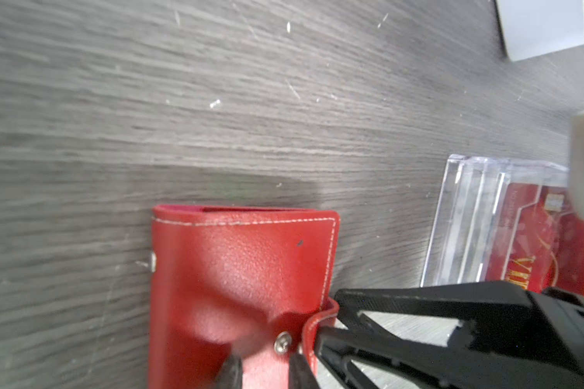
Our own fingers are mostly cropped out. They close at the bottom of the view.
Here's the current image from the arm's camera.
> Please report the up or down distance, in the wrist camera image, between the gripper's pointing line and the stud at (282, 343). In millimeters, please.
In the gripper frame, the vertical correction needed to align with the stud at (282, 343) is 4 mm up.
> Is it a move to the right to line the TCP up with the stud at (282, 343)?
yes
> In image terms, is the red card at (547, 250) left of the end effector?
no
